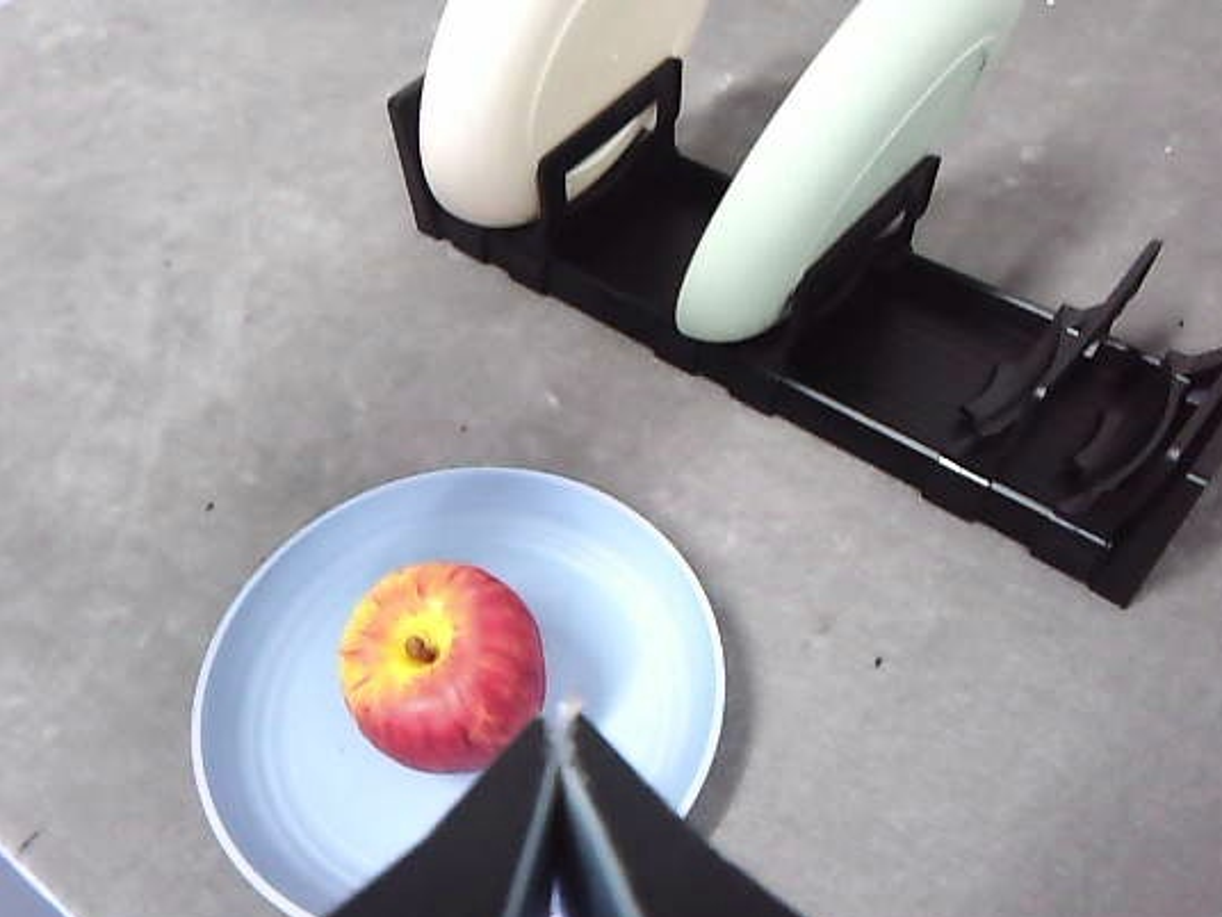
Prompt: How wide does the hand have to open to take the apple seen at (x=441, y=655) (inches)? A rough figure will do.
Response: 3

